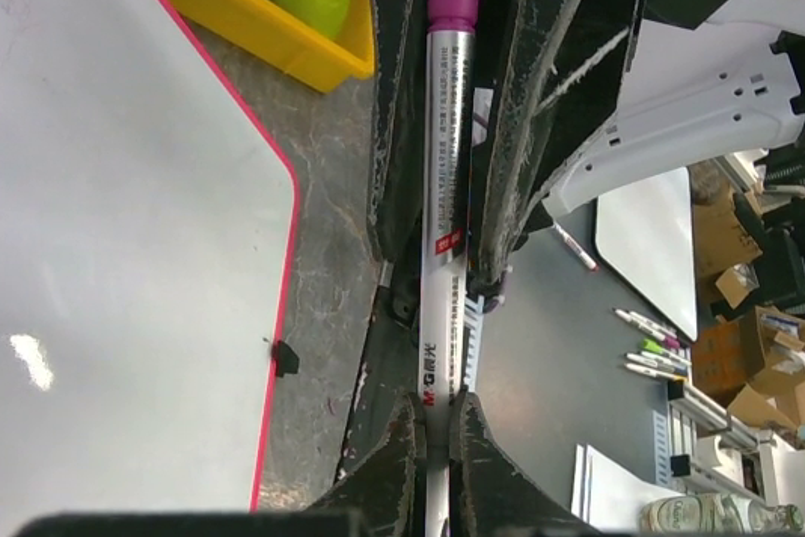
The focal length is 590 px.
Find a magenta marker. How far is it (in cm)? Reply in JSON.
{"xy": [463, 6], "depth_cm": 12.3}
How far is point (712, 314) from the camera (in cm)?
298.7
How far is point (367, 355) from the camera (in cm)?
50.1
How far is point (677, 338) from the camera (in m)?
0.924
